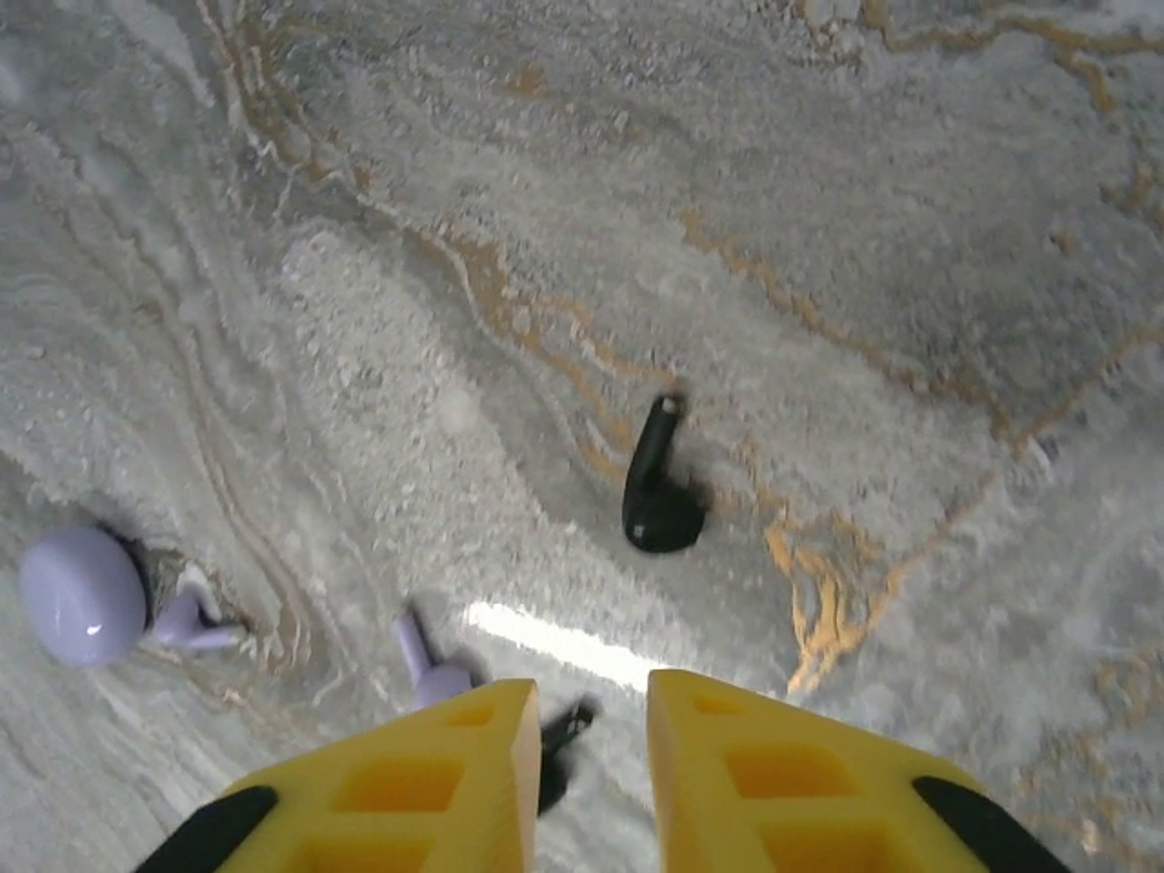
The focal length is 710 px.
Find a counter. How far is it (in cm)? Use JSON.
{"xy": [910, 219], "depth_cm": 12.2}
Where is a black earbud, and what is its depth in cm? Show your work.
Pixel: (655, 488)
Edges: (645, 420), (670, 551)
Apparent span = √((670 − 645)² + (551 − 420)²) = 133 px
Physical span ≈ 2.7 cm
Distance from the camera = focal length × physical span / apparent span = 710 × 2.7 / 133 = 14.4 cm
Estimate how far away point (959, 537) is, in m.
0.128
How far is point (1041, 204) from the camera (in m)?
0.113
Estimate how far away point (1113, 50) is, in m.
0.106
